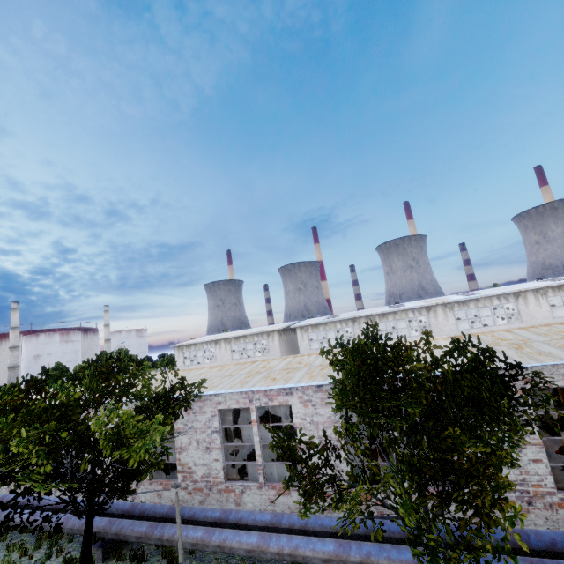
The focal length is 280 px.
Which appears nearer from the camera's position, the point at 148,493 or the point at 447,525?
the point at 447,525

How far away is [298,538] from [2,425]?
8832mm

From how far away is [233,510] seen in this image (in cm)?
1018

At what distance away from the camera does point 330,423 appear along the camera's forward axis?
446 inches

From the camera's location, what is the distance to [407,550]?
731 centimetres

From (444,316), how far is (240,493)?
2647cm

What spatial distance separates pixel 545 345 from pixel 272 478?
12.5 metres

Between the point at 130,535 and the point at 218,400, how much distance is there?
5278 mm

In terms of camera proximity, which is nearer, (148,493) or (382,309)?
(148,493)

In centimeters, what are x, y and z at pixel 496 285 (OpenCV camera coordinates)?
(5079, 94, 6675)

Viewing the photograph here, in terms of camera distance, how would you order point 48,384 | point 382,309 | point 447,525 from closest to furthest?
point 447,525, point 382,309, point 48,384

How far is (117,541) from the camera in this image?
36.1 feet

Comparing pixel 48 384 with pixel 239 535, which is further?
pixel 48 384

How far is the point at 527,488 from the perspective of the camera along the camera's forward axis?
29.5ft

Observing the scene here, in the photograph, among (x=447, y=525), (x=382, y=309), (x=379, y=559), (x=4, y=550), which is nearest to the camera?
(x=447, y=525)

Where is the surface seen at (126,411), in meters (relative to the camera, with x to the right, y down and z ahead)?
(-4.47, 3.71, 8.10)

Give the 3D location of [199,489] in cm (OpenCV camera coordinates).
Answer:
(-380, 957, 1301)

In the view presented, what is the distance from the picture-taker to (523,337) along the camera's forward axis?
1255 cm

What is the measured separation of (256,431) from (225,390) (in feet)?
7.41

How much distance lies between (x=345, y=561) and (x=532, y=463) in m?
6.71

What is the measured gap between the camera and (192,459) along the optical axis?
1332cm

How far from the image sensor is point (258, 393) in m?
12.6

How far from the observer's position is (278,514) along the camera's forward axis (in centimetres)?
959
